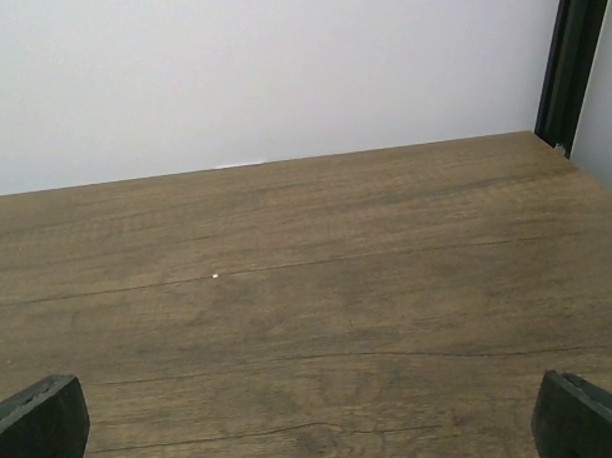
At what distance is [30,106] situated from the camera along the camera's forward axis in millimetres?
451

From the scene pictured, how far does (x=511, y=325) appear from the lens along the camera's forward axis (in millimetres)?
269

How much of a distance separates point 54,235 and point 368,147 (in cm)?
31.3

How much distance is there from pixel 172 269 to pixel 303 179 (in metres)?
0.15

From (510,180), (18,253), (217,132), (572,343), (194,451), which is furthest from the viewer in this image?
(217,132)

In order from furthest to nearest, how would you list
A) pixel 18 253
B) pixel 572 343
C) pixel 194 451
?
pixel 18 253, pixel 572 343, pixel 194 451

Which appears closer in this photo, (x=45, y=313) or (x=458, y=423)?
(x=458, y=423)

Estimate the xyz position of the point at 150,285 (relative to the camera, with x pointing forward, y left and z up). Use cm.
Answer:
(32.5, 10.4, -3.8)

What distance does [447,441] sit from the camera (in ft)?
0.71

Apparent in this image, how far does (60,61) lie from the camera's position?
0.43 metres

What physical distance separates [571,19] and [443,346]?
14.26 inches

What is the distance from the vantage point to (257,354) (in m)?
0.27

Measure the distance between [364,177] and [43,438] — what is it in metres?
0.37

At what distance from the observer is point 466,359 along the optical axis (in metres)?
0.25

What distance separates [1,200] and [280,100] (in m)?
0.28

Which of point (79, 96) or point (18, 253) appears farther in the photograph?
point (79, 96)

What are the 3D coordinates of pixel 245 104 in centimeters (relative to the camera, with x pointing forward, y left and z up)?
(47.7, 5.9, 12.2)

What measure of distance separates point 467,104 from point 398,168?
133mm

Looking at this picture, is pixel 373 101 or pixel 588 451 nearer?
pixel 588 451

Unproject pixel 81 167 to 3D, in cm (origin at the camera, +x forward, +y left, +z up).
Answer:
(49.0, 22.7, 6.3)

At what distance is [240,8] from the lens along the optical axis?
429 millimetres

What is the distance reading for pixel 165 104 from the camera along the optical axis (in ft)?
1.53

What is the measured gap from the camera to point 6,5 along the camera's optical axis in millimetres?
403
